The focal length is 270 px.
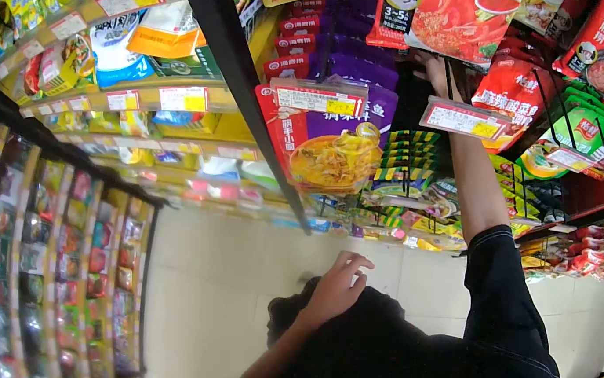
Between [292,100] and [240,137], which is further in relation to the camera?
[240,137]

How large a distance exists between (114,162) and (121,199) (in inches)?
17.73

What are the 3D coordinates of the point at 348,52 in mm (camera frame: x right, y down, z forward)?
(62, -197, 349)

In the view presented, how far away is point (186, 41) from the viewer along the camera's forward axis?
0.277 m

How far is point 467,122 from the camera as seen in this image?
24.6 centimetres

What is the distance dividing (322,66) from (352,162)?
0.563 ft

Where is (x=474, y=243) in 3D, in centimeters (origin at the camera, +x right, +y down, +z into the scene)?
(23.8, 7.5, 31.4)

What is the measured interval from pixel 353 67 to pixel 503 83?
0.954 ft

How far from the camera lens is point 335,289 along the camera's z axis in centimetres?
45.9

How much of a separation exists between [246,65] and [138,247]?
1580mm

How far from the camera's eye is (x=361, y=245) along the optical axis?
58.41 inches

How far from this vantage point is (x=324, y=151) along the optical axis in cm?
44.7

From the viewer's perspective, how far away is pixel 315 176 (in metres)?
0.487

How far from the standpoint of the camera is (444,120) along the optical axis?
255mm

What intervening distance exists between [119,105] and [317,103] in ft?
1.259

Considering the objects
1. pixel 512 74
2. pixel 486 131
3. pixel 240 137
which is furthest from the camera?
pixel 240 137

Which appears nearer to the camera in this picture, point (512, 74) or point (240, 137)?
point (512, 74)

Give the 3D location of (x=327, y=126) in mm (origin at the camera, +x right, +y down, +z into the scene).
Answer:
(37, -95, 405)

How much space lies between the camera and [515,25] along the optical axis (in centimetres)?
32.8

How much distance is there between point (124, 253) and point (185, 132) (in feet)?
4.237

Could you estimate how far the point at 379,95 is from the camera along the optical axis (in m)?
0.336

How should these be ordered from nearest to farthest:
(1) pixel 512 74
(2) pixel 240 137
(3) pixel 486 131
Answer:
(3) pixel 486 131 < (1) pixel 512 74 < (2) pixel 240 137
